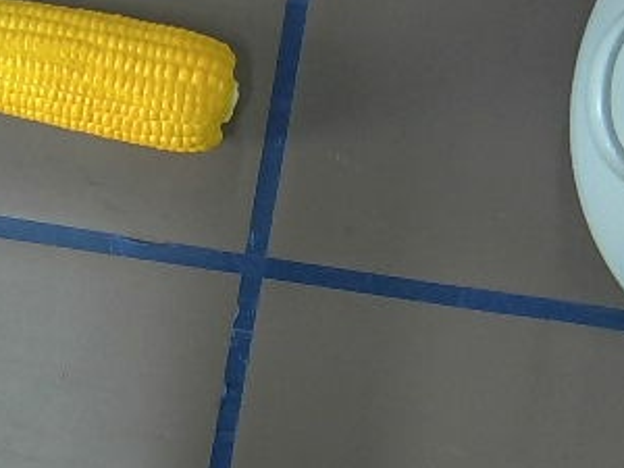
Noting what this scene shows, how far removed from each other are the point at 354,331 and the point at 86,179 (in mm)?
142

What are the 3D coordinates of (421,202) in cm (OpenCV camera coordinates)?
(4.9, -1.4, 45.2)

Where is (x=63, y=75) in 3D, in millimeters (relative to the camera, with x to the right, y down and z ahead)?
(-100, -64, 381)

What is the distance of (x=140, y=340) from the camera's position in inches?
17.21

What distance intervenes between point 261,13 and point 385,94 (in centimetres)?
6.7

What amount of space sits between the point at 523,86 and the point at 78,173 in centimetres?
20.6

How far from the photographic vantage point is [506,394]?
46.5 cm

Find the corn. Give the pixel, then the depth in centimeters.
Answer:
(38,71), 37.9 centimeters

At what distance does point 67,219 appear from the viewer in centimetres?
42.8

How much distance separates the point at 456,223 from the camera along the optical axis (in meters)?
0.46

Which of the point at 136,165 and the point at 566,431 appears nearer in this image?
the point at 136,165

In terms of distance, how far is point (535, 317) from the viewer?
0.46m

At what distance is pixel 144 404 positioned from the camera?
439 millimetres

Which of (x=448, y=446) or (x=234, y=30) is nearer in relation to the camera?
(x=234, y=30)

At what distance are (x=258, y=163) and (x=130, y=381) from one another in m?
0.12

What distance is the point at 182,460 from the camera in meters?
0.44

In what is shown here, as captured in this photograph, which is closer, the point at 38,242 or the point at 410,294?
the point at 38,242

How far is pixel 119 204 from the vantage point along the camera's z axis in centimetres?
43.2
